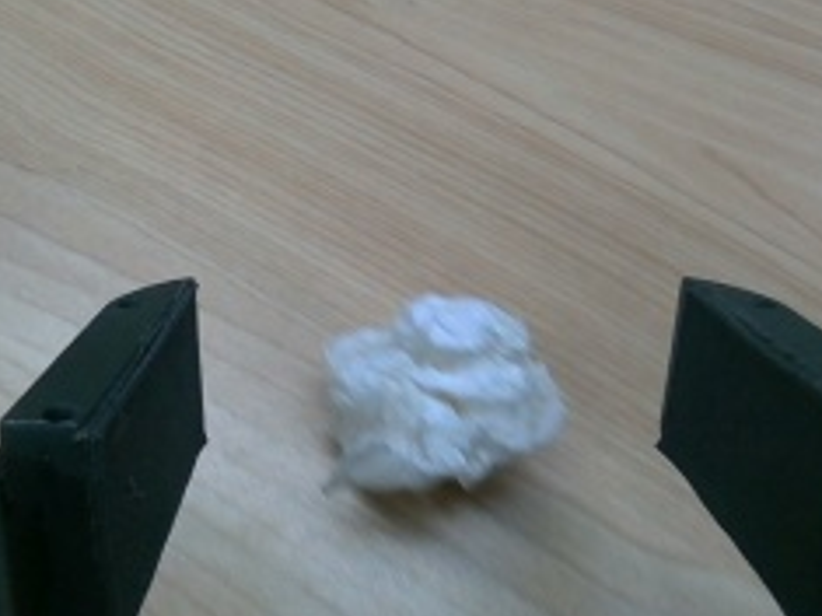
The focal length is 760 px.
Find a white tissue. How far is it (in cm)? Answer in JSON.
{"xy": [445, 397], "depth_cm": 12.3}
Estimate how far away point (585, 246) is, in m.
0.168
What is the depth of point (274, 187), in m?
0.175
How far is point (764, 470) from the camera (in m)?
0.081
